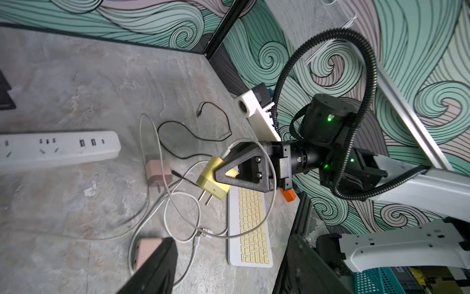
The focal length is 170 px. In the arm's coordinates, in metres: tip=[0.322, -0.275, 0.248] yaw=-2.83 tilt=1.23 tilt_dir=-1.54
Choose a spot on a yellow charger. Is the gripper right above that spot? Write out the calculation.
Yellow charger: at (213, 184)
Going straight down, the gripper lands at: (131, 270)
Gap right in the picture ≈ 0.040 m
Gap up in the picture ≈ 0.084 m
Picture right, in the arm's axes = (cos(yaw), sin(yaw)) = (cos(-2.83), sin(-2.83)) = (-0.952, -0.307)
Picture up, in the arm's axes = (-sin(yaw), cos(yaw)) = (0.307, -0.952)
Move = gap right · picture right + gap up · picture up = 0.040 · (-0.952, -0.307) + 0.084 · (0.307, -0.952) = (-0.012, -0.092) m
New position = tip + move = (0.322, -0.275) + (-0.012, -0.092) = (0.310, -0.367) m
Length of the move = √((-0.012)² + (-0.092)²) = 0.093 m
Lined up (within 0.02 m)? 0.093 ≥ 0.02, so no
